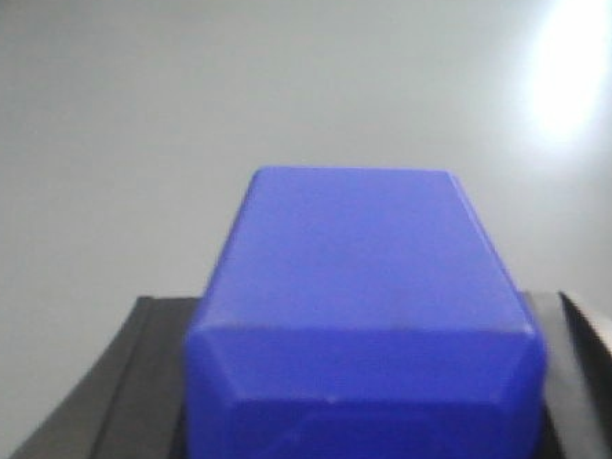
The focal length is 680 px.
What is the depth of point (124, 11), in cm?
224.3
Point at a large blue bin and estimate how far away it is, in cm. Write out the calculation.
Position in the image: (364, 346)
Opposite edges: (186, 338), (541, 338)
Span in the image = 541 − 186 = 355 px
Real span ≈ 4.1 cm
Depth = focal length × real span ÷ span in the image = 680 × 4.1 ÷ 355 = 7.9 cm
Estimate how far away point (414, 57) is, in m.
2.082
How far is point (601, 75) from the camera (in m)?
2.025
